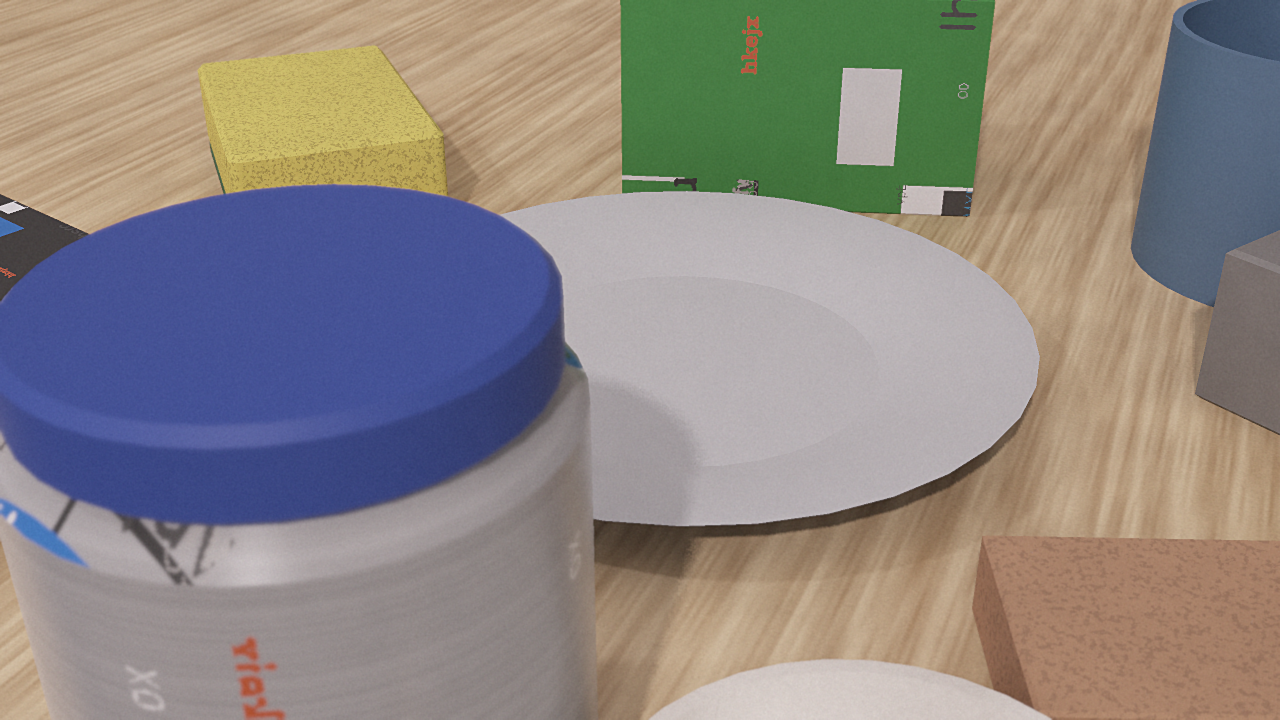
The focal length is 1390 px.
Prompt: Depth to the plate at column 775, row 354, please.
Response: ~402 millimetres

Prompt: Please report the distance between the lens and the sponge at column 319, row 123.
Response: ~479 millimetres

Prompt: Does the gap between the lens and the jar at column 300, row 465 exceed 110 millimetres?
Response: Yes

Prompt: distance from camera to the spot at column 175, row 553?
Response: ~174 millimetres

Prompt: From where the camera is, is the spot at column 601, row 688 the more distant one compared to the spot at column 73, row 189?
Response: No

